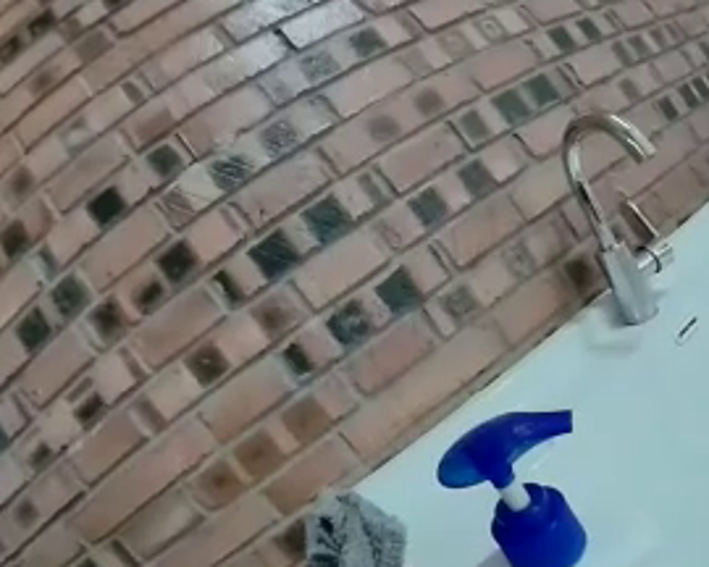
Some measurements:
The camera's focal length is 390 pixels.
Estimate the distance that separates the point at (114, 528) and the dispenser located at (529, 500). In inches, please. around 21.1 in
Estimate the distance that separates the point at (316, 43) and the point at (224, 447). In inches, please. around 21.3 in
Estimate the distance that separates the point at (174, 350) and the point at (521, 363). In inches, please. around 17.2 in
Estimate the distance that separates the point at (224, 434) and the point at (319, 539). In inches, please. around 15.4 in
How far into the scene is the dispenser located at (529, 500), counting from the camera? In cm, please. around 11.2 cm
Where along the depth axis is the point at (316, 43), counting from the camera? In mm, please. around 525 mm
